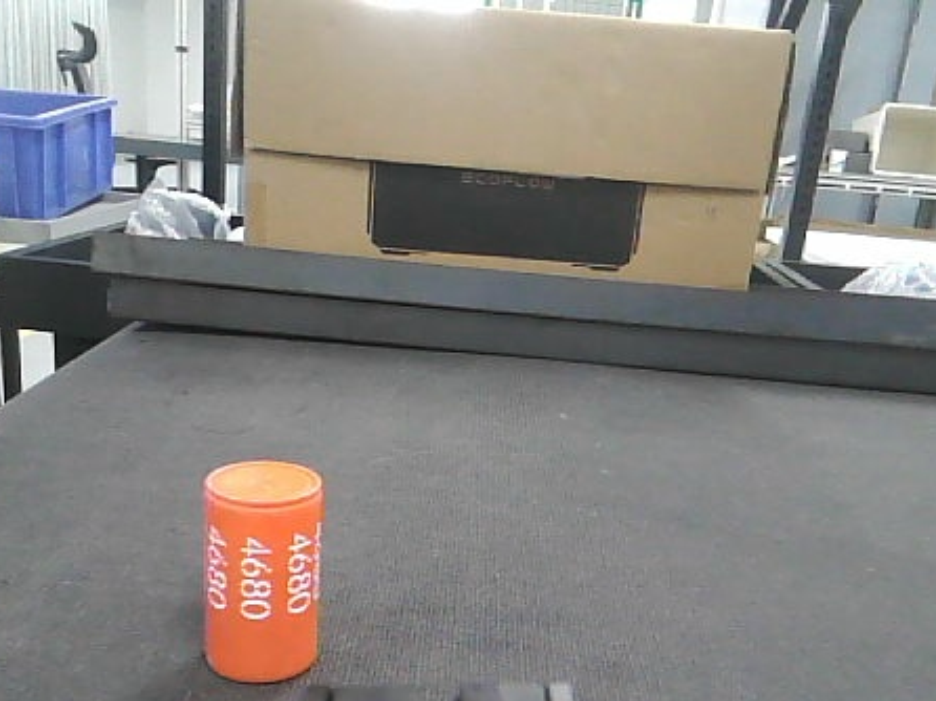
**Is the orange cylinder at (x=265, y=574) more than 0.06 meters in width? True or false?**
false

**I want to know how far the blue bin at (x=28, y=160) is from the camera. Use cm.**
147.6 centimeters.

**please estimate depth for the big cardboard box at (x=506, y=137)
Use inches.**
Its depth is about 34.8 inches.

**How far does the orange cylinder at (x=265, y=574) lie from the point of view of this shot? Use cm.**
The orange cylinder at (x=265, y=574) sits about 38.8 centimeters away.

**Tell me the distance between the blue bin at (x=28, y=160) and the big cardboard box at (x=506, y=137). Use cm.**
~87.7 centimeters

